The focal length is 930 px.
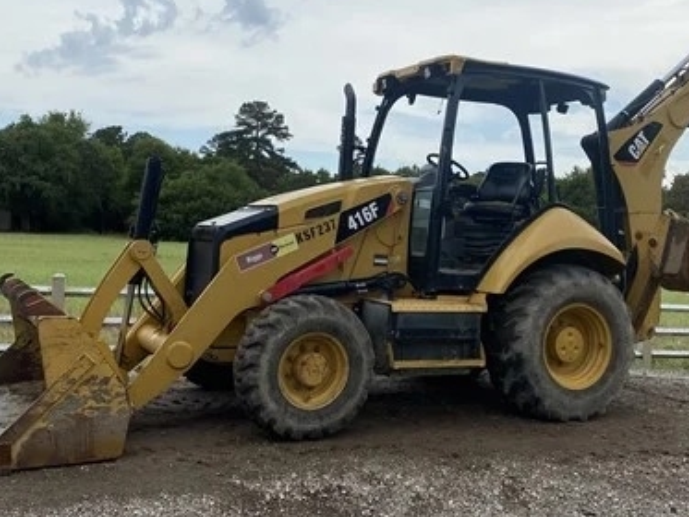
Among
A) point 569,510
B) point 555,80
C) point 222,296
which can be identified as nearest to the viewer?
point 569,510

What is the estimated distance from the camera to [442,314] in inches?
267

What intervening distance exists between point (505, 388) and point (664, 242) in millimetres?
2206

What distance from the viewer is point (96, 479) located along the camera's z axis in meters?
5.34

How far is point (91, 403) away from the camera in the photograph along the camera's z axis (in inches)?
218

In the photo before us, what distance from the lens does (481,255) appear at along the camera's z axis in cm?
745

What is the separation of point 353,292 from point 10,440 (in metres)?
2.64

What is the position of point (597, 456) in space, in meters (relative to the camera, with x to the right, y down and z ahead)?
(1.70, 1.33, 6.22)

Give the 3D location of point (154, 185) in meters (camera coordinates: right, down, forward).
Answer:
(-1.26, -0.49, 6.23)

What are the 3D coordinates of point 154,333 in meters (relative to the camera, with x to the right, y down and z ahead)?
(-1.38, 0.54, 6.84)

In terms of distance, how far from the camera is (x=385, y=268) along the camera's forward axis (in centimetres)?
713

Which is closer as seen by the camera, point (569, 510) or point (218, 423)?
point (569, 510)

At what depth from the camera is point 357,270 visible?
7.04 metres

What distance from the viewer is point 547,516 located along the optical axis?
5.22 m

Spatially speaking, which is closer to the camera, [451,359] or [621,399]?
[451,359]

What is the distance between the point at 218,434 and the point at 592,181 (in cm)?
393

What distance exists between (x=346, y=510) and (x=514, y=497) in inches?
40.0

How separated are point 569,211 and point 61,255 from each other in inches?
1493

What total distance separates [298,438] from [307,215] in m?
1.59

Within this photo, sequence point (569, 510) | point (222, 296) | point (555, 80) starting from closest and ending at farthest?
1. point (569, 510)
2. point (222, 296)
3. point (555, 80)

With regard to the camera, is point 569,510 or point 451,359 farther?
point 451,359

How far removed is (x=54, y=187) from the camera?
77.0 m

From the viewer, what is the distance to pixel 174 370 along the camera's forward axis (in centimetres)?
605
